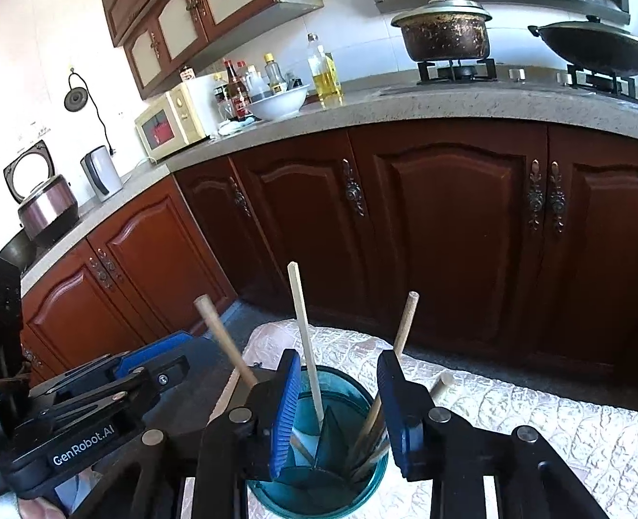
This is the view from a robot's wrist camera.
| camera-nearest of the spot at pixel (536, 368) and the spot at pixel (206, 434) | The spot at pixel (206, 434) |
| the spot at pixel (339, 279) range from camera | 35.8 inches |
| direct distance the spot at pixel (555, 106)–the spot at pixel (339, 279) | 29.2 inches |
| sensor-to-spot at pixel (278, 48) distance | 42.2 inches |
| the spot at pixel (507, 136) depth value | 16.1 inches |
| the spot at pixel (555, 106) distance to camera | 12.3 inches |
